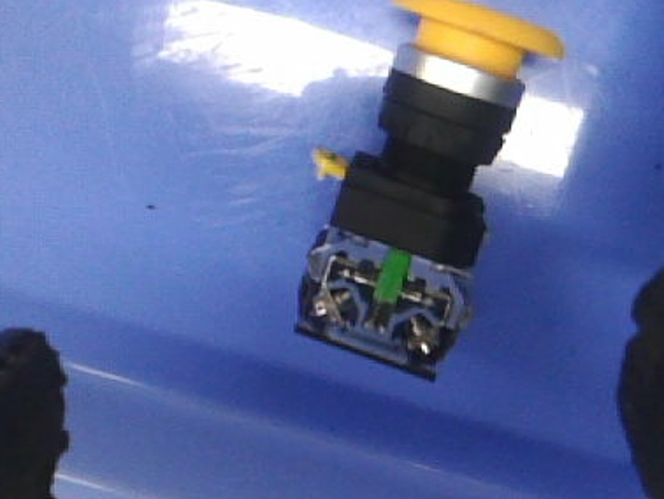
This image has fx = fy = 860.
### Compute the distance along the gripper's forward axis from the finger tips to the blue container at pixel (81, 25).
The blue container: 4.5 inches.

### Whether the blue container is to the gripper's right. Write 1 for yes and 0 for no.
0

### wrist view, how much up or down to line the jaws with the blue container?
The blue container is 1.3 inches up.

